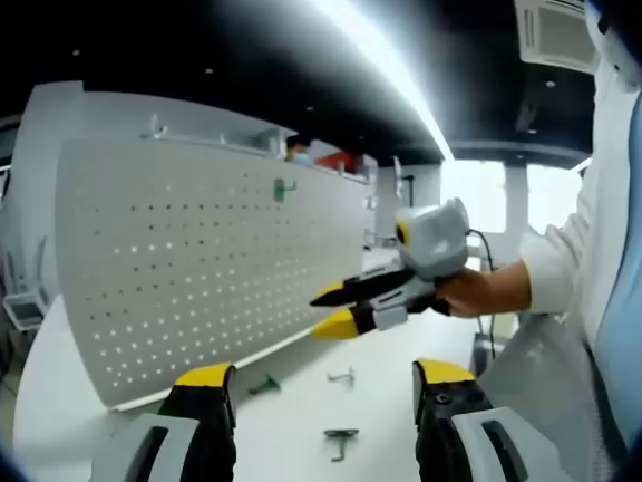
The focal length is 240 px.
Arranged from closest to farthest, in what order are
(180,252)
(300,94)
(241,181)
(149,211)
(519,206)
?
(149,211)
(180,252)
(241,181)
(300,94)
(519,206)

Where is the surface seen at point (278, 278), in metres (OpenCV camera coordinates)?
(-0.082, 0.071, 0.445)

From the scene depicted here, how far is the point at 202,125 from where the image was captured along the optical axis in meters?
2.51

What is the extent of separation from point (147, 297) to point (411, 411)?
0.40 m

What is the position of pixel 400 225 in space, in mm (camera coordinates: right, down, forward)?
(80, -16, 230)

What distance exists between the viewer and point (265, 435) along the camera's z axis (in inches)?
8.65

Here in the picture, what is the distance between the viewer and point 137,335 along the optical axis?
0.759ft

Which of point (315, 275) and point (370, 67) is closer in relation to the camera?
point (315, 275)

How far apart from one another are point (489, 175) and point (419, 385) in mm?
5519

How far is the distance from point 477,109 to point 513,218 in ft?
8.18

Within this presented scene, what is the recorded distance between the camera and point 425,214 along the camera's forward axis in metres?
0.21

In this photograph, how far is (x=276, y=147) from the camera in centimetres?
286.2

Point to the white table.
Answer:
(295,472)

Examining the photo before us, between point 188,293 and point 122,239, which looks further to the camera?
point 188,293

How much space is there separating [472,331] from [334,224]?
455 millimetres

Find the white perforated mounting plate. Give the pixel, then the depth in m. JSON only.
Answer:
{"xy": [206, 271], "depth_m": 0.325}

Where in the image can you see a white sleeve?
(568, 260)

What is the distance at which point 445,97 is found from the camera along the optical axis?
8.647ft

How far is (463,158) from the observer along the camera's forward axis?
4320 millimetres

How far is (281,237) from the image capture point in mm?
446
